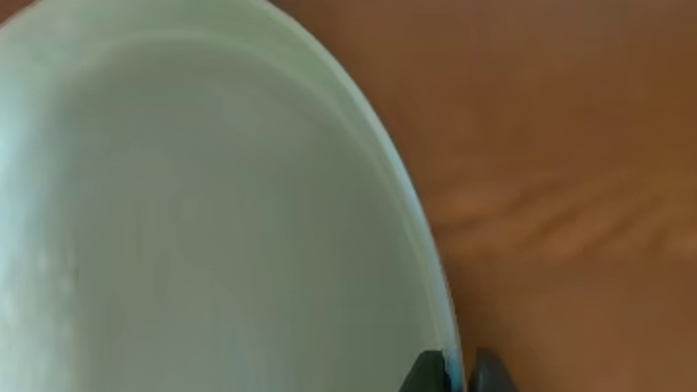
Input: Which is nearer to the camera, would you say: the spot at (x=355, y=65) or the spot at (x=625, y=184)?
[A] the spot at (x=625, y=184)
[B] the spot at (x=355, y=65)
Output: B
Input: What depth would a depth sensor at the camera report for the spot at (x=479, y=251)?
[A] 157.6 centimeters
[B] 36.0 centimeters
[C] 75.3 centimeters
Output: B
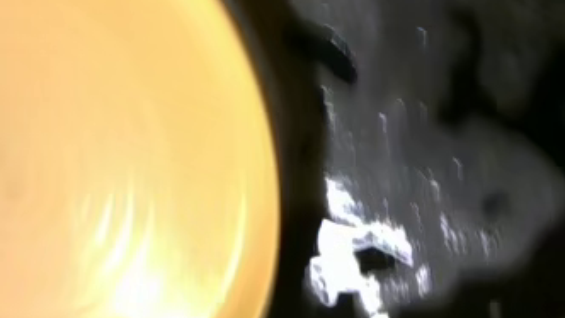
Input: What depth would a depth sensor at the camera report for the spot at (x=397, y=56)?
[A] 13.5 centimeters
[B] 23.8 centimeters
Output: A
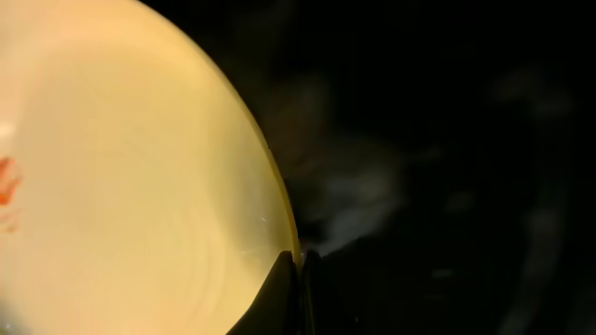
Input: What depth would a depth sensor at the camera report for the spot at (x=286, y=115)?
[A] 13.1 centimeters
[B] 22.9 centimeters
[C] 40.1 centimeters
Output: A
